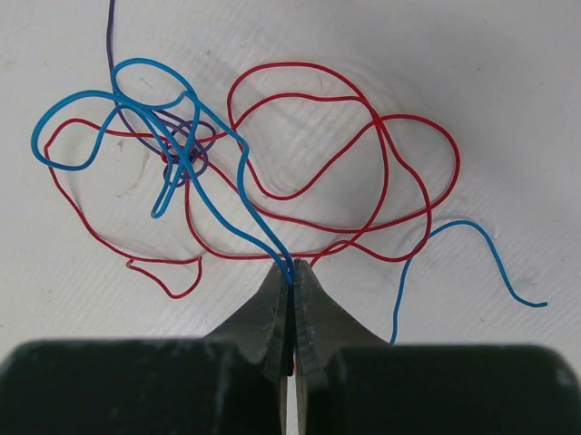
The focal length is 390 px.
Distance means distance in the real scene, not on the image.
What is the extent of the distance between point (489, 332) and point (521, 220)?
6.1cm

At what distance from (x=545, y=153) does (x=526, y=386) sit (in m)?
0.182

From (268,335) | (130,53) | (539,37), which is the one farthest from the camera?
(130,53)

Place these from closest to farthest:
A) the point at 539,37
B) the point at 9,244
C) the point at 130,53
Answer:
the point at 539,37
the point at 130,53
the point at 9,244

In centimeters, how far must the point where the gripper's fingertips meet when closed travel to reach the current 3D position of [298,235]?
6.2

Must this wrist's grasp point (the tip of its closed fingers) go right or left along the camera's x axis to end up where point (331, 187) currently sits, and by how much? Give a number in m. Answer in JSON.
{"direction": "right", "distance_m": 0.021}

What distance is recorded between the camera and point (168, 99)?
20.7cm

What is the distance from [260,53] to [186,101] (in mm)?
47

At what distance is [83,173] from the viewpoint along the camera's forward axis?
22.8 centimetres

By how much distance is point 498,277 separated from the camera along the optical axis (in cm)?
19.5

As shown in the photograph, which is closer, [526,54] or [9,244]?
[526,54]

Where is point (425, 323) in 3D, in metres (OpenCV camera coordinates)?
(0.072, 0.057, 0.208)

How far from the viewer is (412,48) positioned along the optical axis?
0.179 m

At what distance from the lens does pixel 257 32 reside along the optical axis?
19.0 centimetres

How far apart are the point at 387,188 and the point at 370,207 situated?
14 millimetres

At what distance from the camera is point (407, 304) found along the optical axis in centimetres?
20.8

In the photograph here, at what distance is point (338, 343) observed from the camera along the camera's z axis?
0.074m

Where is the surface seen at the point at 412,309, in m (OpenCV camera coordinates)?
(0.065, 0.049, 0.208)

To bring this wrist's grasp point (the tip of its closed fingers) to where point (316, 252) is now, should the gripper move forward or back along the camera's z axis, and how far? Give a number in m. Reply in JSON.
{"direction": "forward", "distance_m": 0.062}

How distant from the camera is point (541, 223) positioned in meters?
0.185

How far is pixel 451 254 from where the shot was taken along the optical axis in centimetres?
19.7

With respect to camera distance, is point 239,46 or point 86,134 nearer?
point 239,46

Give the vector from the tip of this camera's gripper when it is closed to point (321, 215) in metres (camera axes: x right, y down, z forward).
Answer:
(0.016, -0.020, 0.056)

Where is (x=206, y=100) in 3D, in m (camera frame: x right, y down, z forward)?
(-0.043, -0.061, 0.203)

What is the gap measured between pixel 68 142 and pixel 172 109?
69 mm

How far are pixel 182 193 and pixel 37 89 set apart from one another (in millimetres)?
101

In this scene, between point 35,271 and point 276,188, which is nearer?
point 276,188
